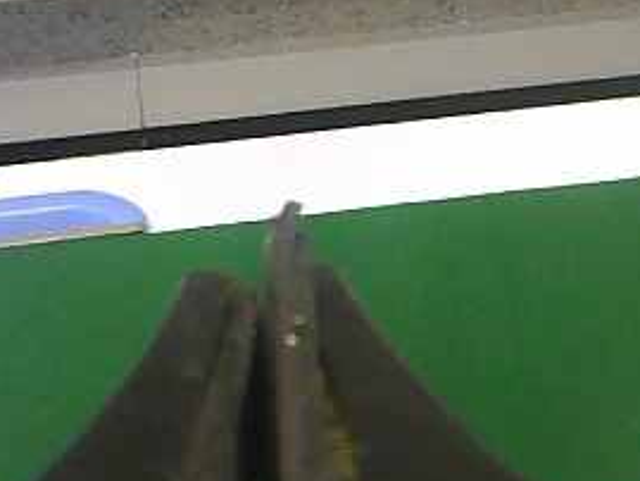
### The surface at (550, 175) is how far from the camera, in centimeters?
57.2 cm

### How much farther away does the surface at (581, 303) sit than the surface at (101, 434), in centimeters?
30.9 cm

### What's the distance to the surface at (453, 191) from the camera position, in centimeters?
56.4 cm

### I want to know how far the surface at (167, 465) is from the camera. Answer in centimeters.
7.8 cm

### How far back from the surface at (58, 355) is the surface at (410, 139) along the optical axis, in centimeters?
22.4 cm

